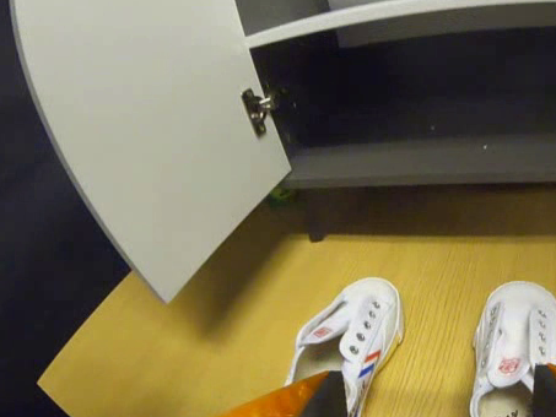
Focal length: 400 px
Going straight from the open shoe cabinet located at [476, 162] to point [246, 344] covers 40 cm.
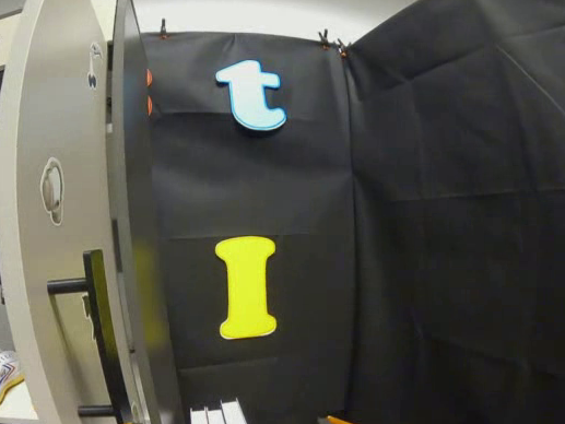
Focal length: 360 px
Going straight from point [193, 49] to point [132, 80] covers 63 cm.
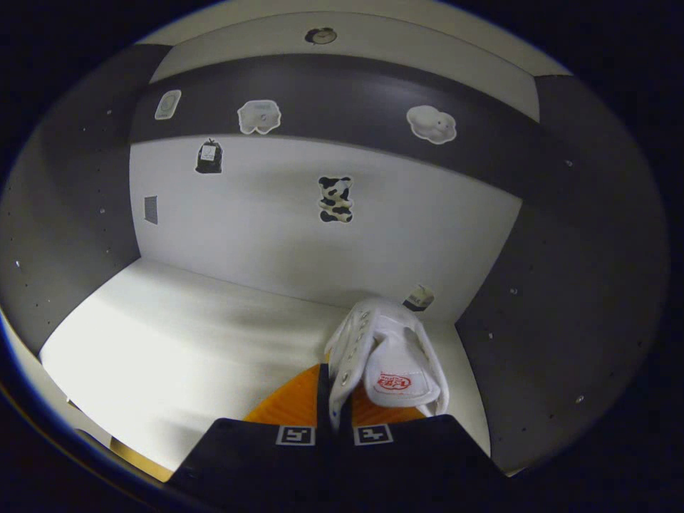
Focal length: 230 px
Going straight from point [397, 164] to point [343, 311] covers 20 cm.
